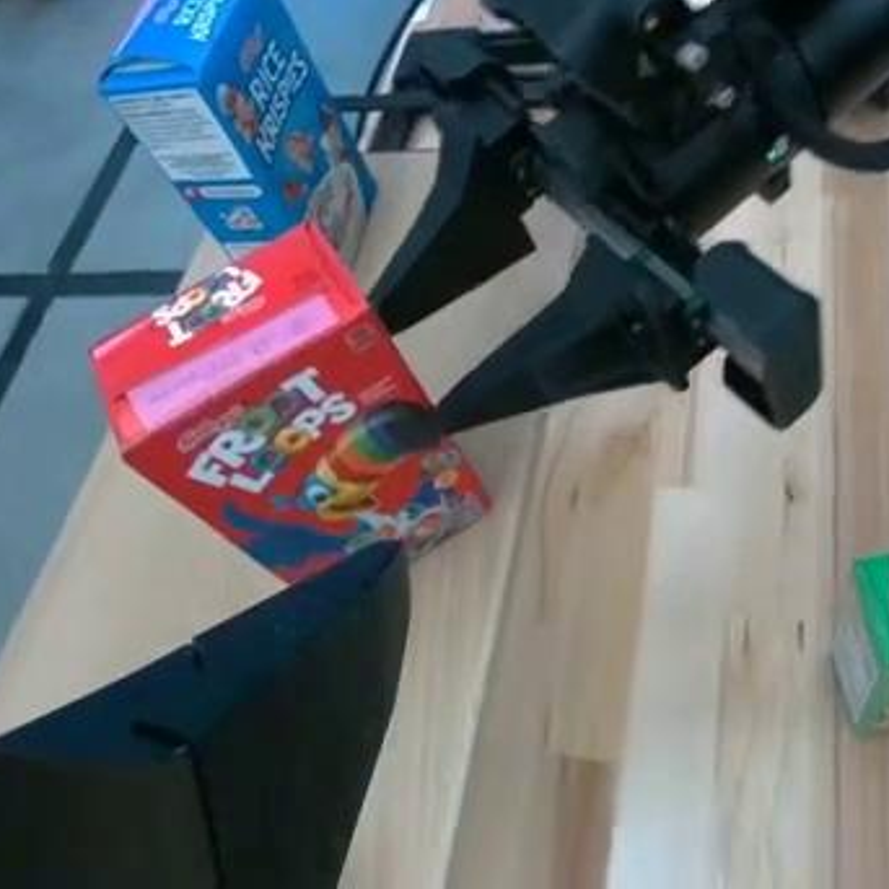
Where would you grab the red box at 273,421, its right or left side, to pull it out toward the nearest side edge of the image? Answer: left
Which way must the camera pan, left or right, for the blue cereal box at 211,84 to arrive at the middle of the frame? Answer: left
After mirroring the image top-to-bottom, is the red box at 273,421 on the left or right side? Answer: left
